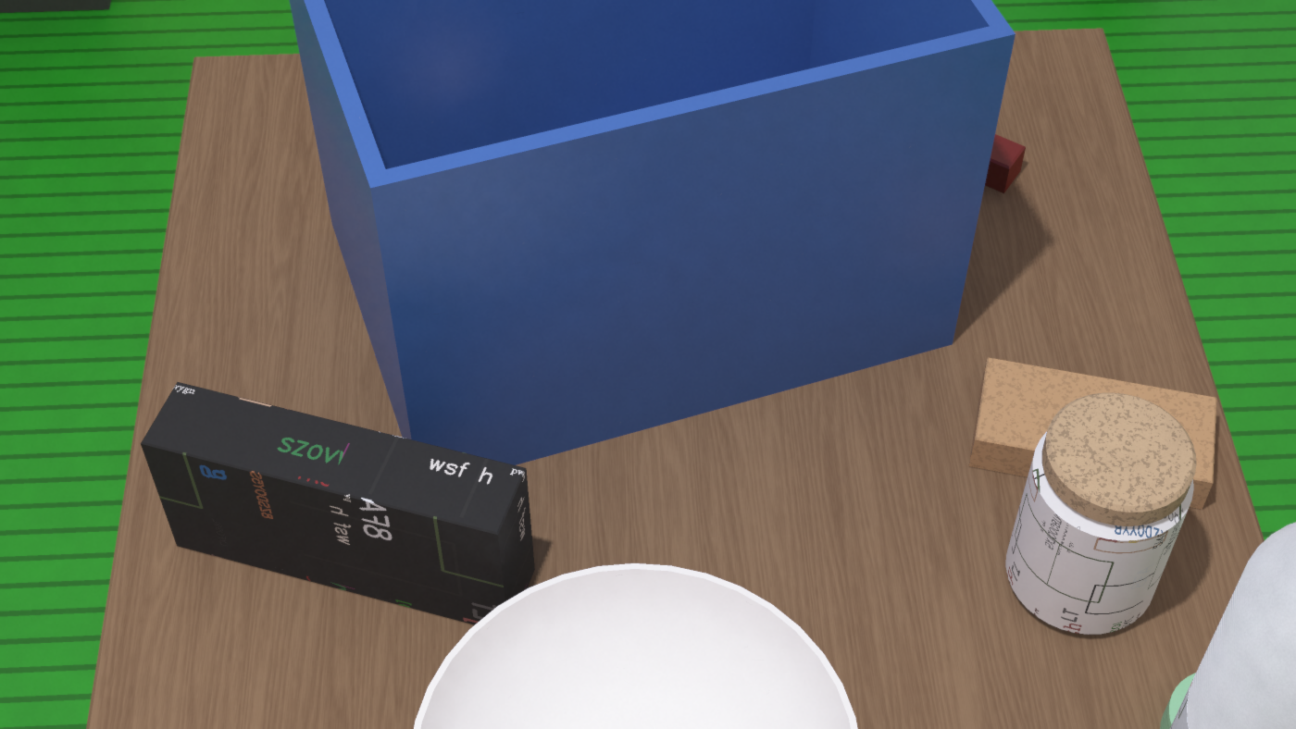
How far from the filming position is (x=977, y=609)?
2.932 ft

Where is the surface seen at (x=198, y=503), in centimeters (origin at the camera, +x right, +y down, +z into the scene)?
(-21.5, 6.7, 87.6)

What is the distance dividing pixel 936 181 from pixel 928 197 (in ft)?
0.03

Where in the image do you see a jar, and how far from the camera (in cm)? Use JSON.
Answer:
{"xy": [1101, 512], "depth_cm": 80.8}

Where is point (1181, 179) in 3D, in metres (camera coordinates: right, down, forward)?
(0.591, -0.204, 2.024)

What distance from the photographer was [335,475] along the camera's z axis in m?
0.84

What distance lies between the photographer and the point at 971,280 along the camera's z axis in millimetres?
1030

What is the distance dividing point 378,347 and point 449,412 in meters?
0.08

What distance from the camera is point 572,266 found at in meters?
0.85

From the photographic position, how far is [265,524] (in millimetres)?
872

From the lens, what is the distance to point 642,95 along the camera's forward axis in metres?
1.05

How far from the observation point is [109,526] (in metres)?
1.73

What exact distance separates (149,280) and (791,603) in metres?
1.21

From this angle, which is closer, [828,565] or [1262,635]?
[1262,635]

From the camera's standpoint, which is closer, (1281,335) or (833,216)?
(833,216)

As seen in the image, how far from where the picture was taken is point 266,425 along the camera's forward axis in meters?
0.85

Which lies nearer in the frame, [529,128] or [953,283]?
[953,283]

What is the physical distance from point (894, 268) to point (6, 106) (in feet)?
4.82
